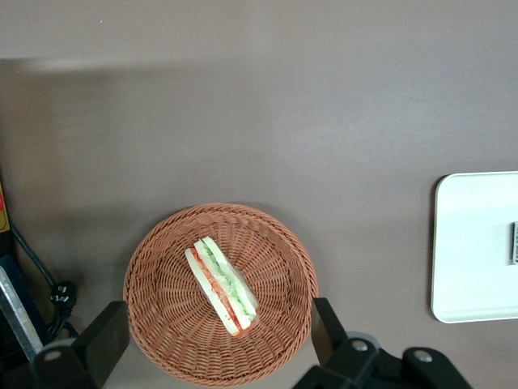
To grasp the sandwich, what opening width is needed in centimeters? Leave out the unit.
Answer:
5.3
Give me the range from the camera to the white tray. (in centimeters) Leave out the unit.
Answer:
55.5
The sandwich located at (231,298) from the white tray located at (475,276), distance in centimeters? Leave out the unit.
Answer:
44.1
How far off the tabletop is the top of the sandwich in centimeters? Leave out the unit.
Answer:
12.5
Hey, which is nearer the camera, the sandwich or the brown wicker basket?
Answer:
sandwich
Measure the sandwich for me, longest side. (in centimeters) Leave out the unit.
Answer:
15.0
